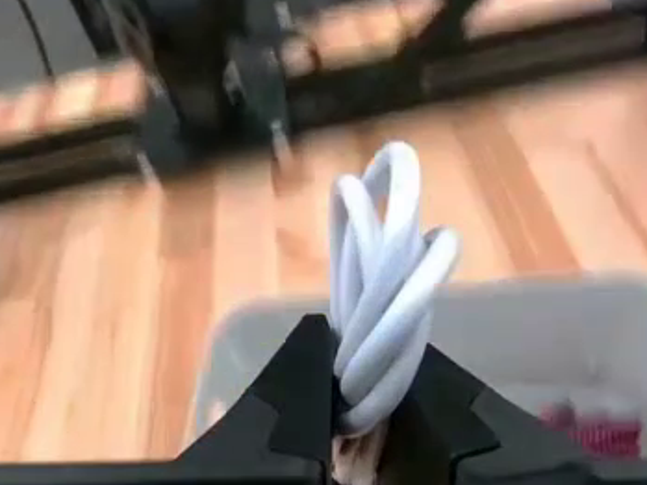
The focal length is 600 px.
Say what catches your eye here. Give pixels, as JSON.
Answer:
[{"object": "white USB-C cable", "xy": [382, 286]}]

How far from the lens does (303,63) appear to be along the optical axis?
20.23 inches

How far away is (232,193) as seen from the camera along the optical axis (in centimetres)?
44.6

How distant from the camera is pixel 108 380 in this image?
1.164 feet

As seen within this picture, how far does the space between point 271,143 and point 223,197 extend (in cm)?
5.6

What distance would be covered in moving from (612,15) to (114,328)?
439 mm

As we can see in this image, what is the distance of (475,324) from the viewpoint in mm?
287

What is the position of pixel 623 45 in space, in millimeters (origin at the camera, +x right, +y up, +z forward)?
(223, 148, 456)

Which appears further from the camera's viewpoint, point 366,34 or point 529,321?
point 366,34

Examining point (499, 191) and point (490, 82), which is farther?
point (490, 82)

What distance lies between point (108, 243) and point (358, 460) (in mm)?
386

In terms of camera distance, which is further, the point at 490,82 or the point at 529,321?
the point at 490,82

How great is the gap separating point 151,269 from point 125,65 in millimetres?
292

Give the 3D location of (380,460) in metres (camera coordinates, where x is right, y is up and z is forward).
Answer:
(0.008, -0.031, 0.086)

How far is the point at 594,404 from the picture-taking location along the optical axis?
0.296 meters

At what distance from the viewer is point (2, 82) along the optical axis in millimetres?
2349

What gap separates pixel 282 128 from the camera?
1.484ft

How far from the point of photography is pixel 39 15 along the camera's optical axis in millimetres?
2682
